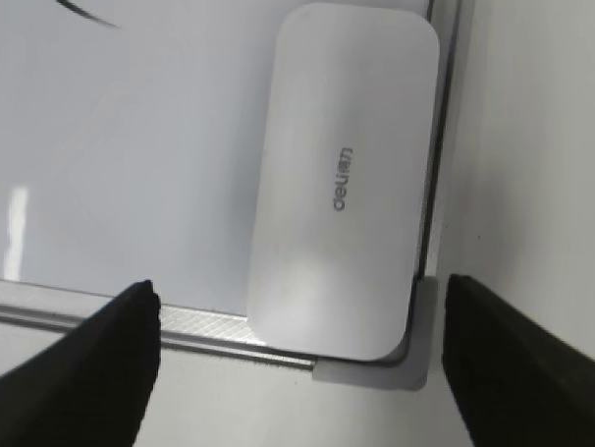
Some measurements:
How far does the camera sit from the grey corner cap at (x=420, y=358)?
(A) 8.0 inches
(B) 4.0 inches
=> A
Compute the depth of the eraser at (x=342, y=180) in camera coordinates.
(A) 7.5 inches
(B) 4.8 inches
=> A
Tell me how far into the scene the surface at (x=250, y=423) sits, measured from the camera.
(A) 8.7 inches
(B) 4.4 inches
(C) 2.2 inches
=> A
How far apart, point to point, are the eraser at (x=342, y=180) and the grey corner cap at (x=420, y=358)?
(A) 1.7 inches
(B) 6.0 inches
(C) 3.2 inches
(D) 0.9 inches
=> C
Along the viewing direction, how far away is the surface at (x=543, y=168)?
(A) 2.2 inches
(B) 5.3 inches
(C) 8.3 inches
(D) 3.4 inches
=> C
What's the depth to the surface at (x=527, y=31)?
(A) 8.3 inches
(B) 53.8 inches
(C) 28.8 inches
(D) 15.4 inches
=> A
